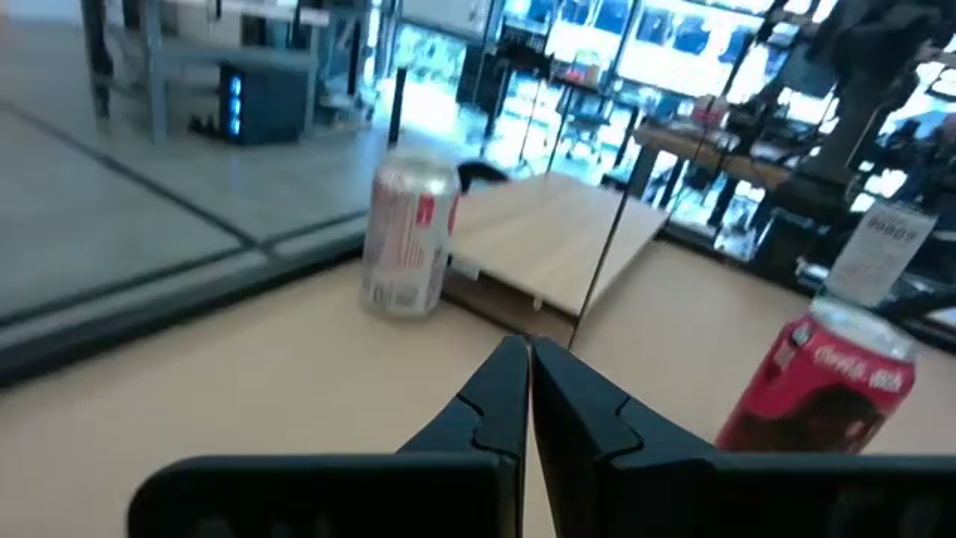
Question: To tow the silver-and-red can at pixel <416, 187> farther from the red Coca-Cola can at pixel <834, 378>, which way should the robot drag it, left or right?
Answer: left

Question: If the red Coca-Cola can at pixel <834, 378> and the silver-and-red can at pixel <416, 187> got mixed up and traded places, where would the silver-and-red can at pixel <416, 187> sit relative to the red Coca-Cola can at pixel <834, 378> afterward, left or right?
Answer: right

